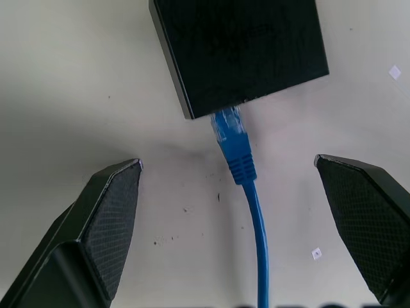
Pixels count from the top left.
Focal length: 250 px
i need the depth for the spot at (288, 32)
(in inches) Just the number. 3.3
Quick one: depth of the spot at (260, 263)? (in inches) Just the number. 4.1
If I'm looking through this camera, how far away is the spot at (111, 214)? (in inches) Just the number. 2.8
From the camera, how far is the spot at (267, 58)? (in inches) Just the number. 3.3
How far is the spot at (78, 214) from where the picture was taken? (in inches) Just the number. 2.5
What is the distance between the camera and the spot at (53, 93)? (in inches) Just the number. 3.4
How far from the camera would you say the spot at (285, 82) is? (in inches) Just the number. 3.4
